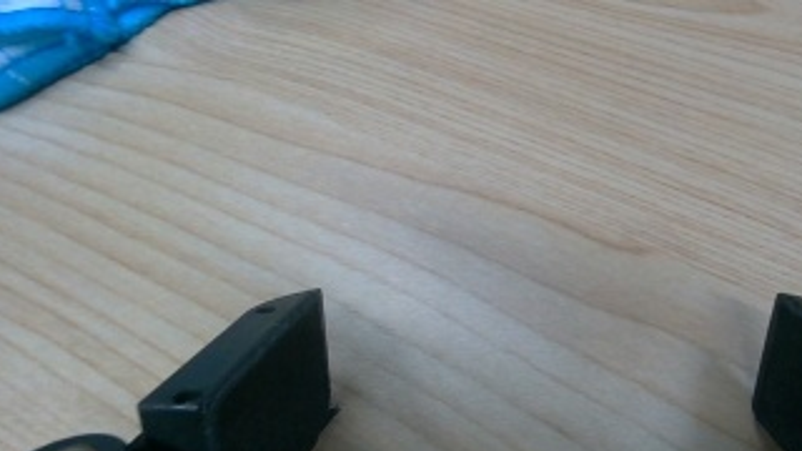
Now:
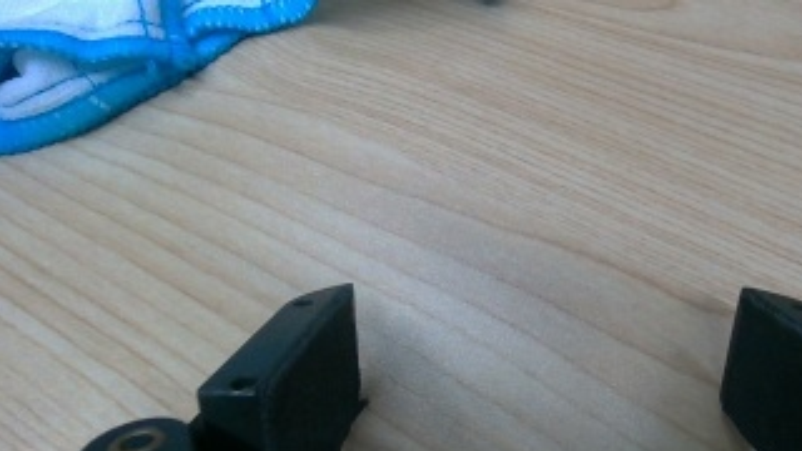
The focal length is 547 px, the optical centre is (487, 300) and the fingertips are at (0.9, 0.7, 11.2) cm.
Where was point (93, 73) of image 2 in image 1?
[10, 46]
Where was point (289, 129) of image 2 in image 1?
[215, 97]
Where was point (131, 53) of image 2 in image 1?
[46, 25]
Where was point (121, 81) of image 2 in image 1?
[40, 54]
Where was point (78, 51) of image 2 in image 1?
out of view
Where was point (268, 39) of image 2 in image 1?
[194, 10]
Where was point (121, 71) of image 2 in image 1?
[39, 44]
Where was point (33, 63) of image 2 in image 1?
out of view
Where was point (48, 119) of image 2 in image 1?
out of view
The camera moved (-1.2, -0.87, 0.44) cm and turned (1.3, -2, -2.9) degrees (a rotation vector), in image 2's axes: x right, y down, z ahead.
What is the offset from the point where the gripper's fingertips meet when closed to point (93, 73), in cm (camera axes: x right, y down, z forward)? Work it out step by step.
Match in image 1: (10, 46)
Lens distortion: small
Corrected for the turn = (10, 46) rotated by (-1.3, 2, 2.9) degrees = (60, 46)
Disparity in x = 60 - 93 = -33 px
Pixels from centre = 60 - 487 = -427 px
Depth = (focal length · move right - pixels from centre · move ahead) / disparity = (547 · (-1.2) - (-427) · 0.44) / (-33) = (-656.4 - (-187.88)) / (-33) = -468.52 / (-33) = 14.2 cm
Right of the camera = (x - centre x) · depth / focal length = (93 - 487) · 14.2 / 547 = -10.2 cm
Down from the camera = (y - centre y) · depth / focal length = (73 - 300) · 14.2 / 547 = -5.9 cm
Offset = (right, down, depth) - fingertips = (-10.2, -5.9, 14.2) - (0.9, 0.7, 11.2) = (-11.1, -6.6, 3.0) cm
Would closing now pinch that exact spot? no
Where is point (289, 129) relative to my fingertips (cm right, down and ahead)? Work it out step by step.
Match in image 1: (215, 97)
Lens distortion: small
Corrected for the turn = (215, 97) rotated by (-1.3, 2, 2.9) degrees = (251, 101)
Disparity in x = 251 - 289 = -38 px
Pixels from centre = 251 - 487 = -236 px
Depth = (focal length · move right - pixels from centre · move ahead) / disparity = (547 · (-1.2) - (-236) · 0.44) / (-38) = (-656.4 - (-103.84)) / (-38) = -552.56 / (-38) = 14.5 cm
Right of the camera = (x - centre x) · depth / focal length = (289 - 487) · 14.5 / 547 = -5.2 cm
Down from the camera = (y - centre y) · depth / focal length = (129 - 300) · 14.5 / 547 = -4.5 cm
Offset = (right, down, depth) - fingertips = (-5.2, -4.5, 14.5) - (0.9, 0.7, 11.2) = (-6.1, -5.2, 3.3) cm
Would closing now pinch that exact spot? no
